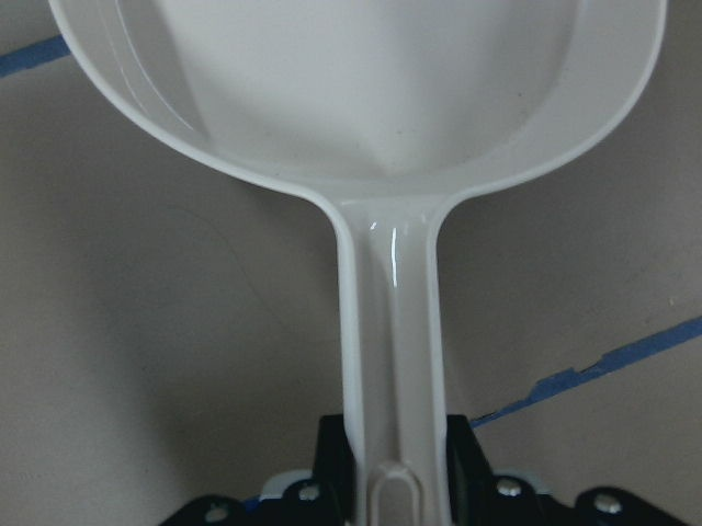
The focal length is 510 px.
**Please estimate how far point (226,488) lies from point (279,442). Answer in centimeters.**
3.4 centimeters.

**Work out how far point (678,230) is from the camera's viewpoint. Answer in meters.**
0.259 meters.

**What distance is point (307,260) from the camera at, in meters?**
0.244 meters.

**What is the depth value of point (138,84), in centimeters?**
18.6 centimeters.

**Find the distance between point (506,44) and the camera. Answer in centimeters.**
22.5 centimeters.

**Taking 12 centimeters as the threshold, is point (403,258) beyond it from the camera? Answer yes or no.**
Yes.

